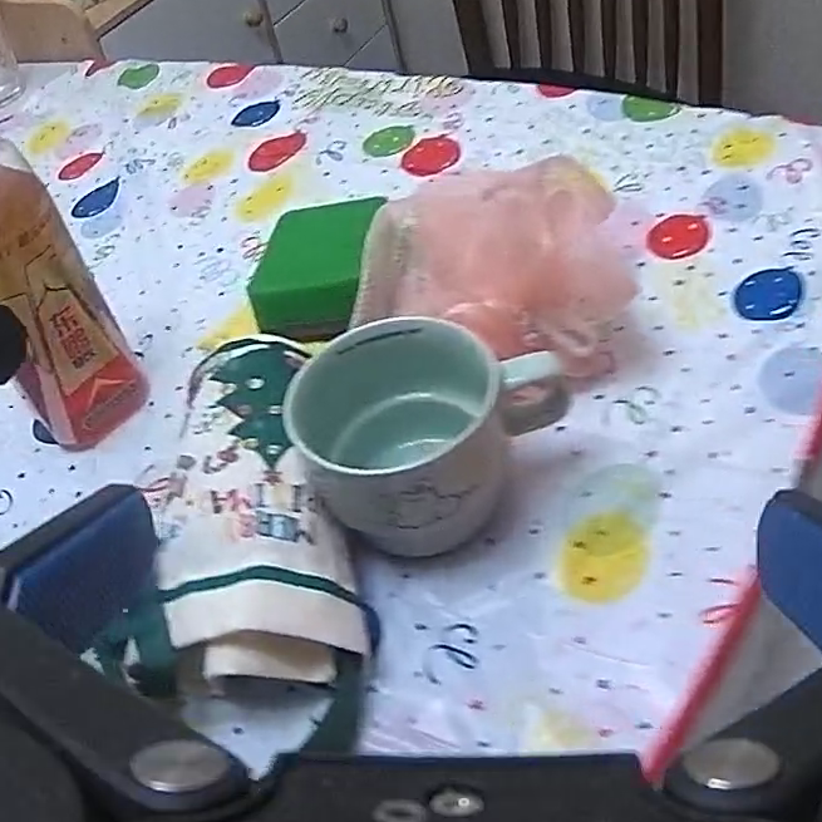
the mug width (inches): 4
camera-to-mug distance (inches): 17
